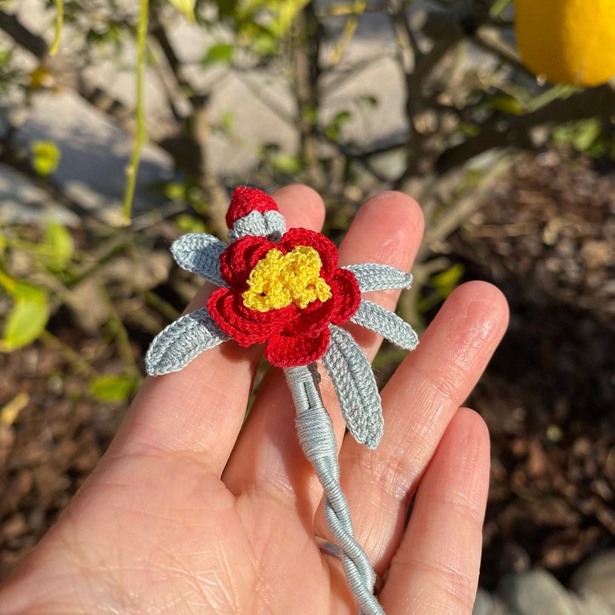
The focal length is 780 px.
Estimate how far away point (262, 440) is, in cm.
18.0
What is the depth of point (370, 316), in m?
0.177
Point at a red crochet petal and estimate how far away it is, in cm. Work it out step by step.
Pixel: (245, 318)
Edge pixels: (207, 306), (281, 327)
Size in the image = √((281 − 207)² + (327 − 306)²) = 77 px
True size ≈ 1.7 cm
Depth = focal length × true size / size in the image = 780 × 1.7 / 77 = 17.2 cm
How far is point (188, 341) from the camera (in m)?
0.172
